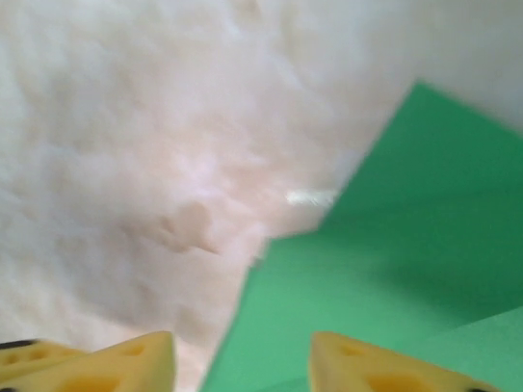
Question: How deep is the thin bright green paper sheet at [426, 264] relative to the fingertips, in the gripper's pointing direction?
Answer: 1.3 inches

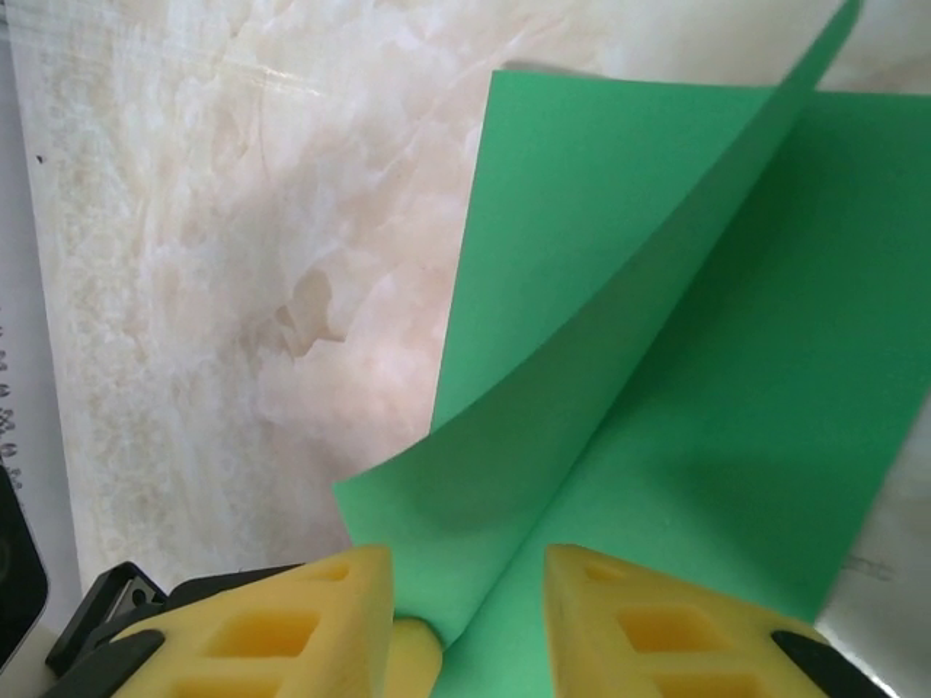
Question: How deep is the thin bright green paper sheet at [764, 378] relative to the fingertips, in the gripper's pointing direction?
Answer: 0.5 inches

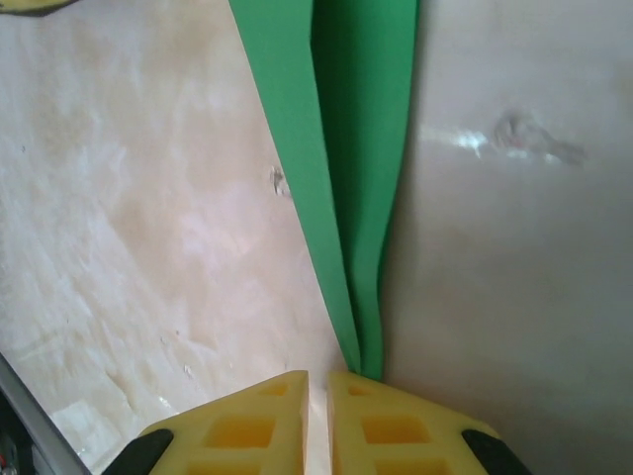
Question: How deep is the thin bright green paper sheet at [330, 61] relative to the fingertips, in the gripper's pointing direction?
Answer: 0.5 inches

